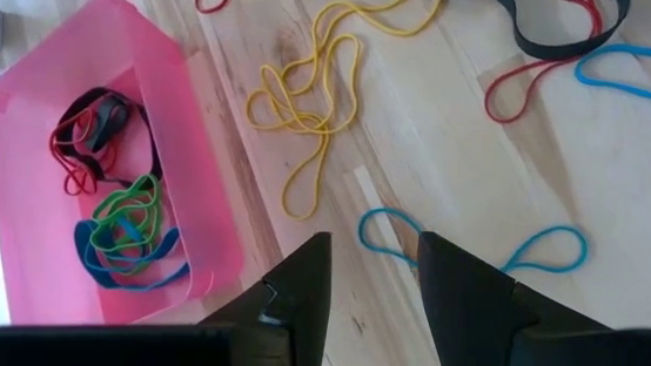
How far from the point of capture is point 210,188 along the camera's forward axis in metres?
0.32

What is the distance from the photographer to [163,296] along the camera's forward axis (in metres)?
0.34

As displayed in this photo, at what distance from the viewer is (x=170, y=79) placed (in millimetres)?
328

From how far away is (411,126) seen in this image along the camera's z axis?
0.27 m

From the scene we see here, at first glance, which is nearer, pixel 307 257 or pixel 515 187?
pixel 307 257

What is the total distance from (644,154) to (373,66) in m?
0.18

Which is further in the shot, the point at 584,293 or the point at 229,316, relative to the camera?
the point at 584,293

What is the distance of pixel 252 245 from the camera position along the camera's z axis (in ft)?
1.02

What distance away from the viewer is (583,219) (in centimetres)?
21.8

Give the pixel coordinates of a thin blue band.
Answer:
[386,232]

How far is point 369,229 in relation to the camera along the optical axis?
10.71 inches

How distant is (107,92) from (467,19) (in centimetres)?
33.0

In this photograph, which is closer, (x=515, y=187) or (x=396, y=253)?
(x=515, y=187)

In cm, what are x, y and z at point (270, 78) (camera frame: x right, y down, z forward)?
(-4.5, -8.8, 32.1)

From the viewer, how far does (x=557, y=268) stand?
0.22m

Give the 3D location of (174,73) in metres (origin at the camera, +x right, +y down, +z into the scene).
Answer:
(-0.131, -0.096, 0.339)

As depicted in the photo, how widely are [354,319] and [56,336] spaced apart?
0.25m

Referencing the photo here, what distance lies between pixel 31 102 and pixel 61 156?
0.06m
